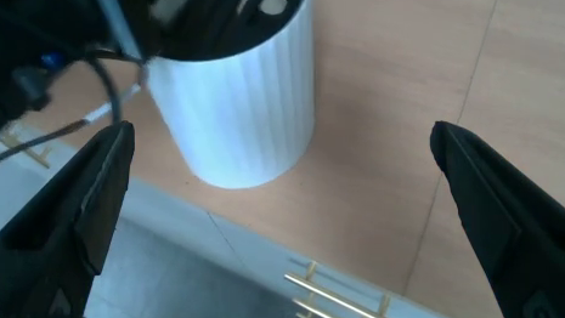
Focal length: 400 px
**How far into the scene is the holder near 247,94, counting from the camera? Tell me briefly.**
That's 311 millimetres.

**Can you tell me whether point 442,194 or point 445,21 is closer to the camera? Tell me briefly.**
It looks like point 442,194 is nearer.

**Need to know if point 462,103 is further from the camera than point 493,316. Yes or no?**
yes

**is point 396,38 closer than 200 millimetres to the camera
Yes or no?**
no

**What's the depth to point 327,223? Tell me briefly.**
Close to 419 millimetres.

